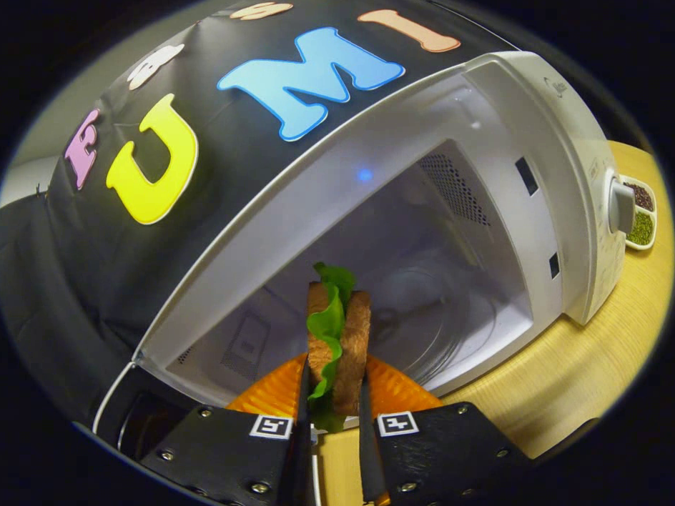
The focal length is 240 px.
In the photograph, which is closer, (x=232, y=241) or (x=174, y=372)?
(x=232, y=241)

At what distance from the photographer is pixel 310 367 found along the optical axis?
110 millimetres

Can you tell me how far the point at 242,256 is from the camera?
0.318 ft

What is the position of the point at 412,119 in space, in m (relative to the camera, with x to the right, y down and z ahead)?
(0.032, -0.065, 0.080)

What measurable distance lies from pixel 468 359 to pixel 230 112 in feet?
1.934

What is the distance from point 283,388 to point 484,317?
0.605 feet

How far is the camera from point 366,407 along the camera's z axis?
76 millimetres

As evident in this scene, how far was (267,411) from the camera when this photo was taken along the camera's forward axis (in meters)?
0.069

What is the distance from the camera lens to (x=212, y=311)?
106mm

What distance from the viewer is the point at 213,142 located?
0.379 m

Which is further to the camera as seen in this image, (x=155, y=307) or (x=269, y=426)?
(x=155, y=307)

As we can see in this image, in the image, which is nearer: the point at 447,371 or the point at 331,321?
the point at 331,321

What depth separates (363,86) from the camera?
13.65 inches

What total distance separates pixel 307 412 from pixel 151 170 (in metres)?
0.608

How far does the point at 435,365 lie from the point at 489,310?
0.077 metres

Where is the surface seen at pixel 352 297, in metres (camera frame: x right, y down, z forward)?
(0.009, 0.030, 0.134)

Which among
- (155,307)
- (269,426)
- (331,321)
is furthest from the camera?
(155,307)

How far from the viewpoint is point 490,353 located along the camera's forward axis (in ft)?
0.475

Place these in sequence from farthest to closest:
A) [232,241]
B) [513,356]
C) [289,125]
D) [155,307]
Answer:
1. [155,307]
2. [289,125]
3. [513,356]
4. [232,241]

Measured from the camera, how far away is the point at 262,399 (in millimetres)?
78

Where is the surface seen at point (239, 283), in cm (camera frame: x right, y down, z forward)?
(-4.7, 1.6, 10.2)

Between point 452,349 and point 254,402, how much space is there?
0.582ft

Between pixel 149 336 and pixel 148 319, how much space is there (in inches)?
23.54
